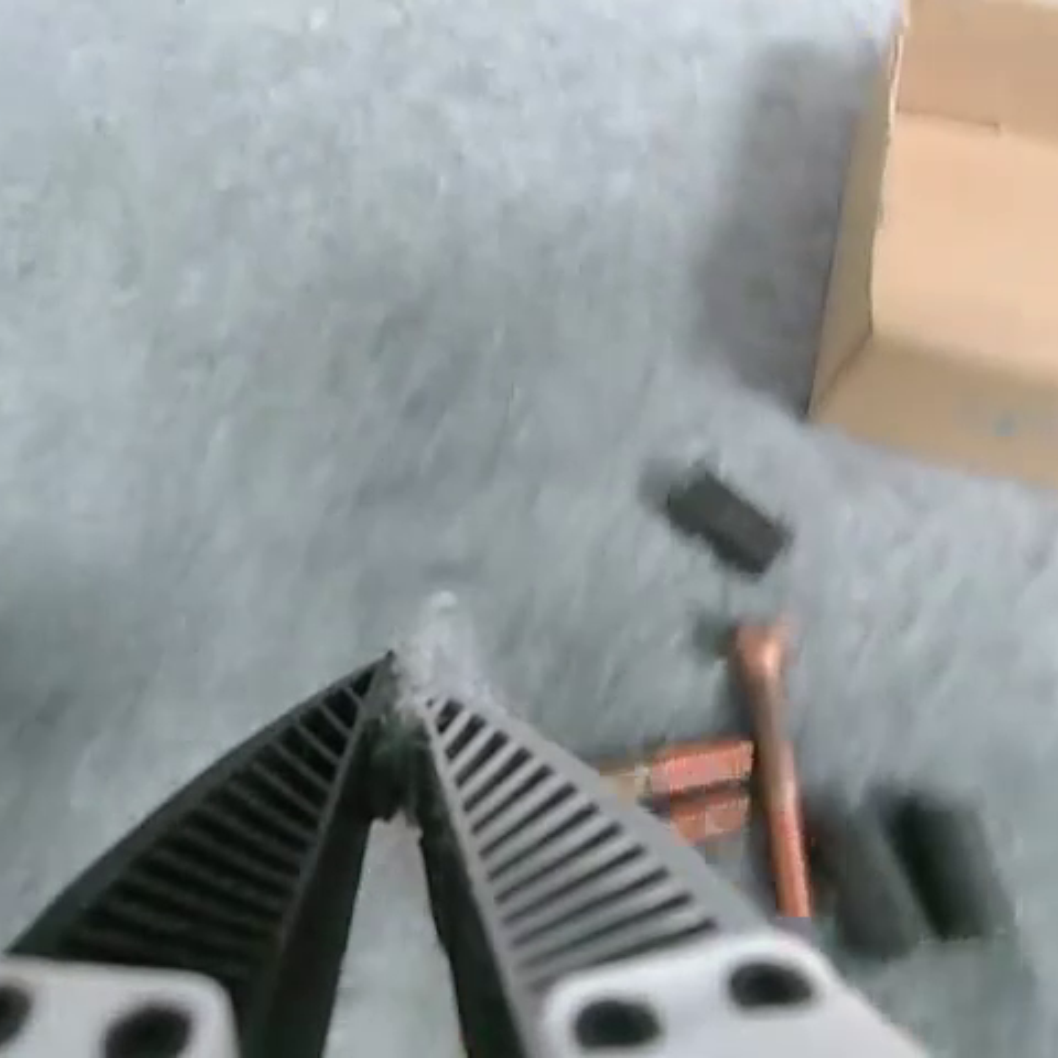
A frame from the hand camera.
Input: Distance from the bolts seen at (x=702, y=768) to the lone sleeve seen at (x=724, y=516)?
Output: About 6.7 cm.
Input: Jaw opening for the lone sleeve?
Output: Something like 1.6 cm.
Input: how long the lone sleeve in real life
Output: My estimate is 3.3 cm.
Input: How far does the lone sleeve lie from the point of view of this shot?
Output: Depth: 26.7 cm.
